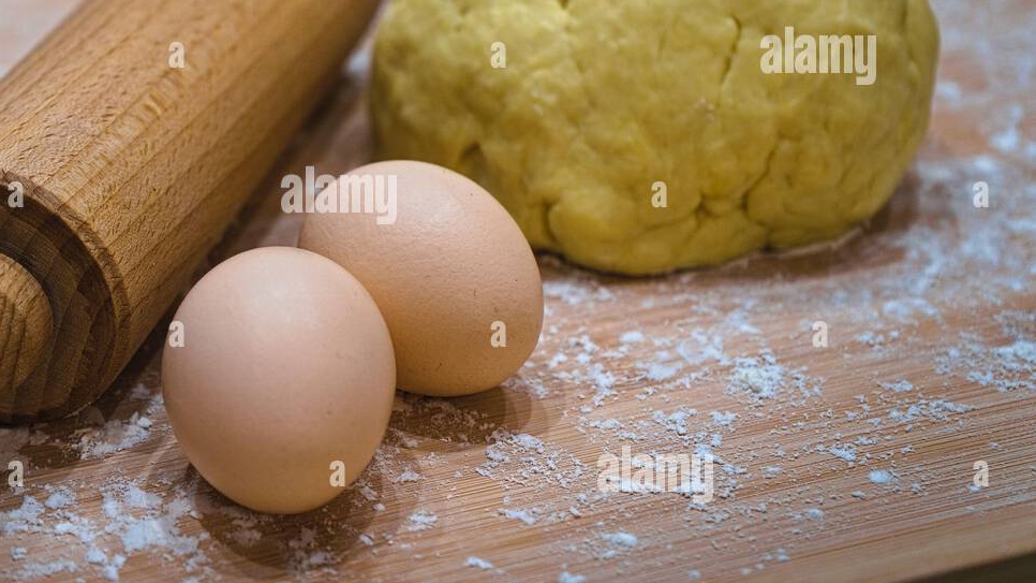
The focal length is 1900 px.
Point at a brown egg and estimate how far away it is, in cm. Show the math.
Position in the image: (279, 378)
Endpoints: (274, 247), (284, 512)
Apparent size = sqrt((284 - 274)^2 + (512 - 247)^2) = 265 px
Actual size ≈ 5.6 cm
Depth = focal length * actual size / apparent size = 1900 * 5.6 / 265 = 40.2 cm
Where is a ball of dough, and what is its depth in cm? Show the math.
Position in the image: (655, 52)
Endpoints: (380, 39), (932, 69)
Apparent size = sqrt((932 - 380)^2 + (69 - 39)^2) = 553 px
Actual size ≈ 14.5 cm
Depth = focal length * actual size / apparent size = 1900 * 14.5 / 553 = 49.8 cm
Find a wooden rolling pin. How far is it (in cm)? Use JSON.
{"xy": [74, 208], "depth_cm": 42.0}
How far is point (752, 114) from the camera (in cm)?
48.5
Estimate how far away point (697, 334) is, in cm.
47.9
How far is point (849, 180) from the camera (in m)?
0.501
